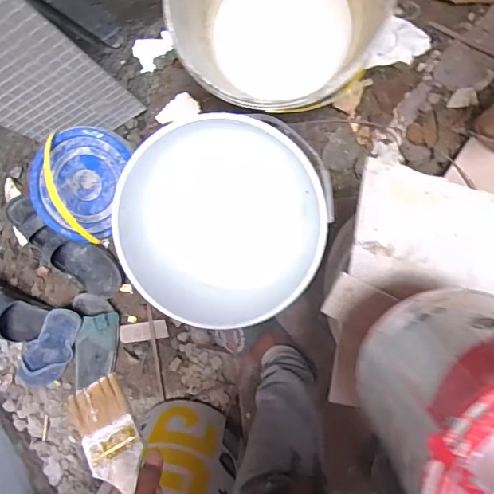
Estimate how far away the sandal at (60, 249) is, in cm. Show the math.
Opposite edges: (5, 208), (121, 287)
True span ≈ 30.4 cm
Span in pixels = √((121 - 5)² + (287 - 208)²) = 140 px
Focal length ≈ 470 px
Distance = focal length · true span / span in pixels = 470 · 30.4 / 140 = 102.1 cm
